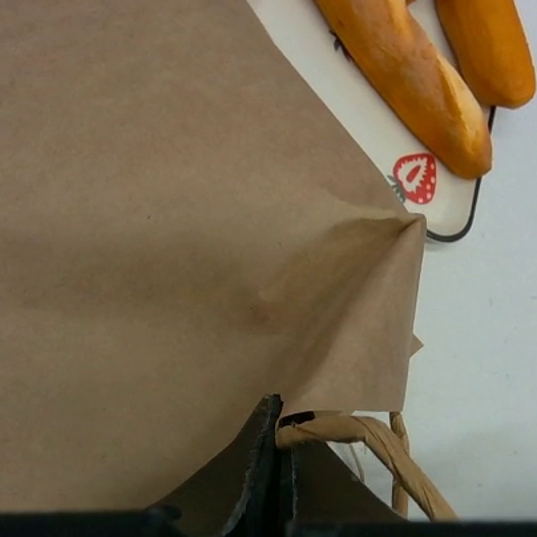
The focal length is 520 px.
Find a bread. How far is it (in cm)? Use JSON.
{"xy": [390, 48], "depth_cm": 43.0}
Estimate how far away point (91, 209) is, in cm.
23.3
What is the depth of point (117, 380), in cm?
23.9
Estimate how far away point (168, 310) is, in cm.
23.9
